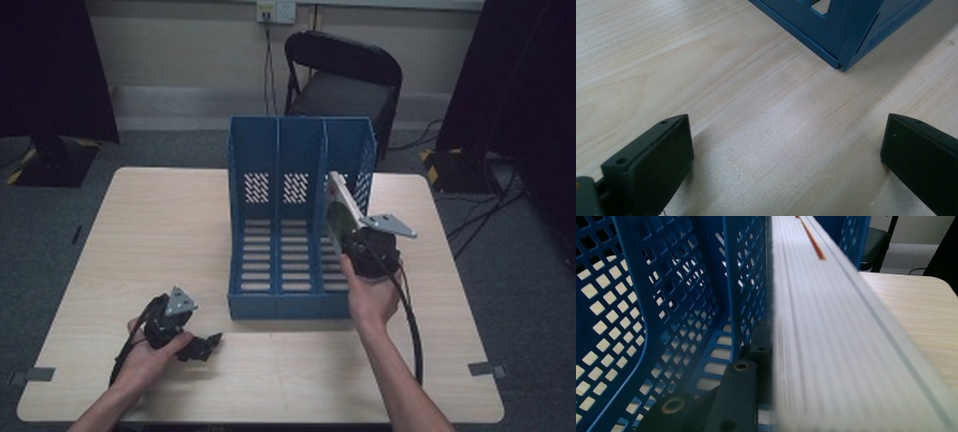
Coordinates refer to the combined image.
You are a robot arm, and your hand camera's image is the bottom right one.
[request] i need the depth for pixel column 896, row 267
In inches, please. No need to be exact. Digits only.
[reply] 52
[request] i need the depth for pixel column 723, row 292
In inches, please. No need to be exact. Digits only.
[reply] 12
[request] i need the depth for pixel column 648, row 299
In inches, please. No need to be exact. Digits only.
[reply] 7
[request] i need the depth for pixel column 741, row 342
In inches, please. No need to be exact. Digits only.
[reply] 7
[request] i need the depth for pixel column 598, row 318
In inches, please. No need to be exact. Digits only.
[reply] 8
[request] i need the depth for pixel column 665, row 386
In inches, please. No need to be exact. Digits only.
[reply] 8
